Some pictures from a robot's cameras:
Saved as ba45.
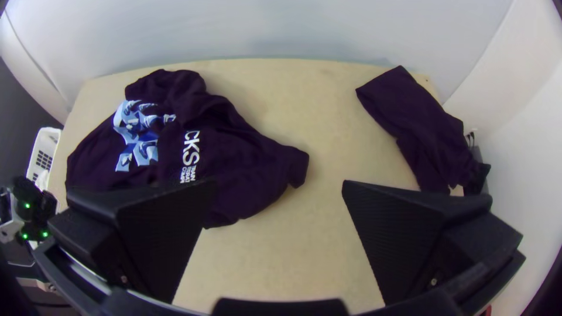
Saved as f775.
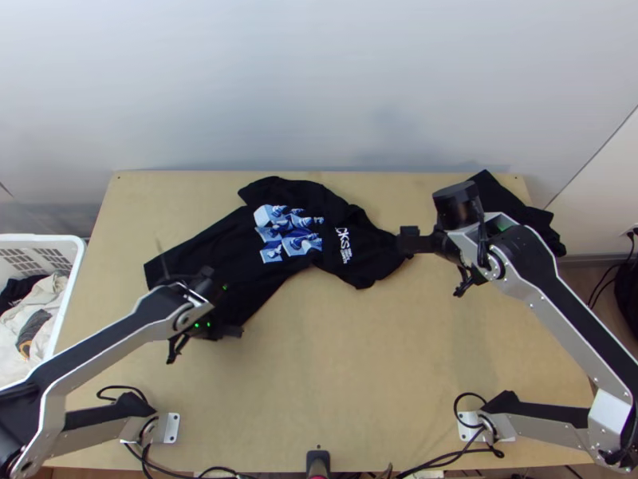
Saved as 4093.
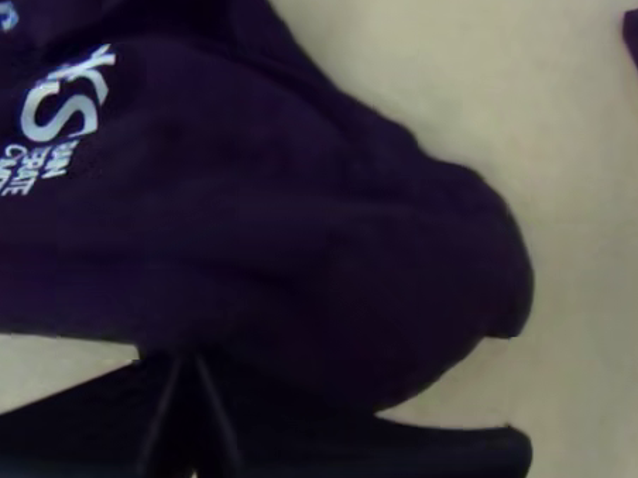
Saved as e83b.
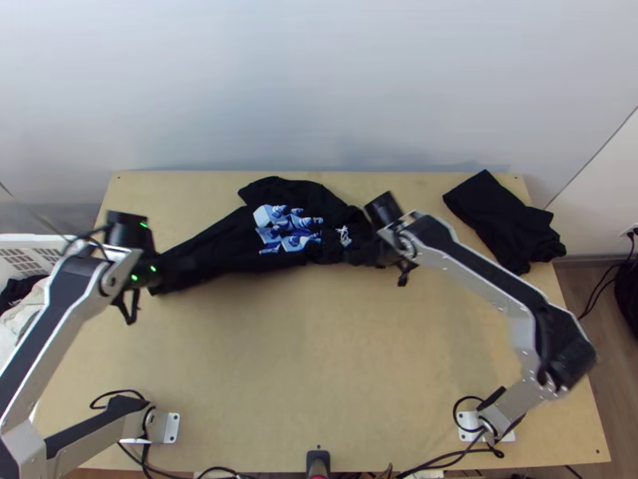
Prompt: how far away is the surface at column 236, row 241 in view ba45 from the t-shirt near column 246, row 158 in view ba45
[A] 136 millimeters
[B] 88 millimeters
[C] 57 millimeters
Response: A

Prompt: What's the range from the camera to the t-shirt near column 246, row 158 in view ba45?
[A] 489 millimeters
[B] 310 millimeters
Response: B

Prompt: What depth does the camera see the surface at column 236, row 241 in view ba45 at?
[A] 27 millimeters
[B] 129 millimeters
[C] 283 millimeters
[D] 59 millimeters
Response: C

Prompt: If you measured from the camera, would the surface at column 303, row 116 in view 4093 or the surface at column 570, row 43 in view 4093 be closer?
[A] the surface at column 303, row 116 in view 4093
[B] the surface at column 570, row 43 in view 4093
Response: A

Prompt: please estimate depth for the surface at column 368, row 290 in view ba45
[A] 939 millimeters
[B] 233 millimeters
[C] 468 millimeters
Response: B

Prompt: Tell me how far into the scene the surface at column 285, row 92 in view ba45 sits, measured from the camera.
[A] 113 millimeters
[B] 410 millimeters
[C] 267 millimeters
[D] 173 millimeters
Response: B

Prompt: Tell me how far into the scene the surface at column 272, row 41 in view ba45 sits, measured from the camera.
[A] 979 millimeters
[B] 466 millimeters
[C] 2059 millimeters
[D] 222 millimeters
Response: B

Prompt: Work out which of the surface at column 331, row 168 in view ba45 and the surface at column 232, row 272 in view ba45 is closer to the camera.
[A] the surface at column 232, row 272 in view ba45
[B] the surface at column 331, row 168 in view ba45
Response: A

